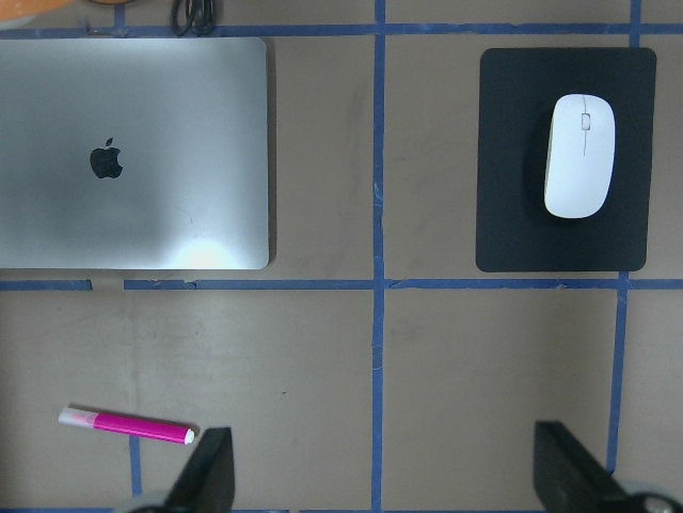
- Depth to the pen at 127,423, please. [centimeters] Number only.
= 49.0
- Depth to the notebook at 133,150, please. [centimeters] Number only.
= 46.1
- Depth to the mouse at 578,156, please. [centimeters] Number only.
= 43.9
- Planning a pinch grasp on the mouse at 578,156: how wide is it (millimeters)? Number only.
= 60
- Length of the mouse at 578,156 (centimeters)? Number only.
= 11.1
